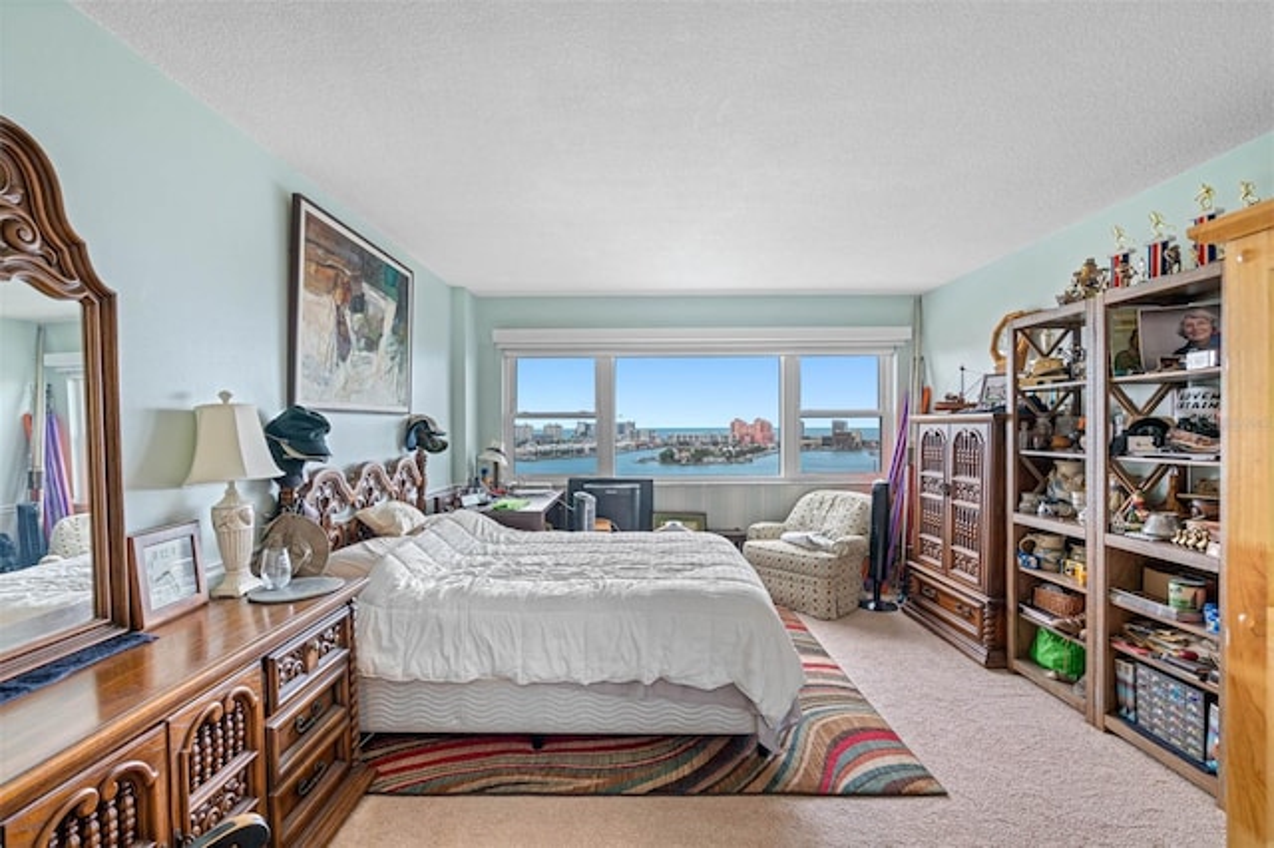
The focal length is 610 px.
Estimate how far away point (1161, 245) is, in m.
2.664
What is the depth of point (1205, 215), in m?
2.484
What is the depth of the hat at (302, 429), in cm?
247.2
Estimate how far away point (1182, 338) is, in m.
2.611
